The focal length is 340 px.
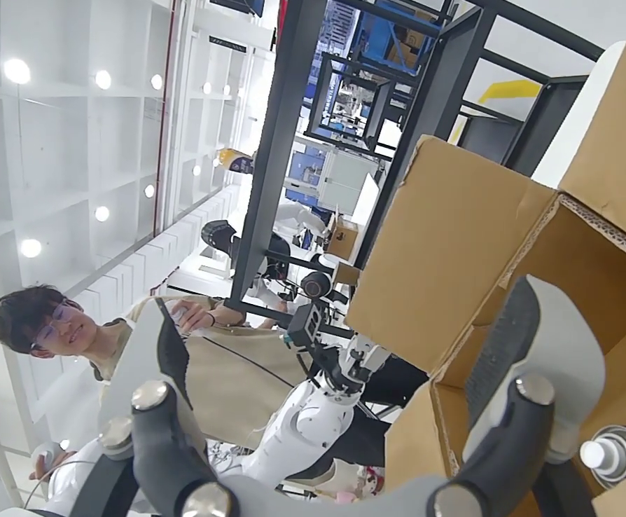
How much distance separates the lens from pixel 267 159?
27.88 inches

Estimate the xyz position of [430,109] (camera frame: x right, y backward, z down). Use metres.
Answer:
(0.264, -0.736, -0.334)

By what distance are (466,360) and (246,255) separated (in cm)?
54.9

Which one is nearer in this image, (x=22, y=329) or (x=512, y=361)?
(x=512, y=361)

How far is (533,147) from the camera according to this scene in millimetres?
875

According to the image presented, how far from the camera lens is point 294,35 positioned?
0.617 m

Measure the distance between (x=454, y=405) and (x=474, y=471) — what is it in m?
0.317

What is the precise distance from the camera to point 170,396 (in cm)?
8.0

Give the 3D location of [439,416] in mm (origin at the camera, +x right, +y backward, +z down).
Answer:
(126, -326, 160)

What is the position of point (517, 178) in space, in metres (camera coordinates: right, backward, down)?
(0.164, -0.253, -0.063)

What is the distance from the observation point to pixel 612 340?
299 millimetres

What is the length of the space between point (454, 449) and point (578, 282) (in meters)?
0.189

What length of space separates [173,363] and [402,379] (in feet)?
3.102

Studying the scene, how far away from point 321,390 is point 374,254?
28.8 centimetres

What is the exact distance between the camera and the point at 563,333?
71 mm

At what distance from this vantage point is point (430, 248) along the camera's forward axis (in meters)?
0.309

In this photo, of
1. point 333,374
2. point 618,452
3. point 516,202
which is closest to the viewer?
point 618,452

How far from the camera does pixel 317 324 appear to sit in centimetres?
51.9

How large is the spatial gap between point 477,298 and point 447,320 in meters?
0.040

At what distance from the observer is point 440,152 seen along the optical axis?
0.891ft

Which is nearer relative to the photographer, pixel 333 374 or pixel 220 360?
pixel 333 374

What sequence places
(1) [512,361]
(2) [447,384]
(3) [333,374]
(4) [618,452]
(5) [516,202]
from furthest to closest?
(3) [333,374]
(2) [447,384]
(5) [516,202]
(4) [618,452]
(1) [512,361]

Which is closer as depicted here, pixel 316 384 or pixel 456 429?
pixel 456 429
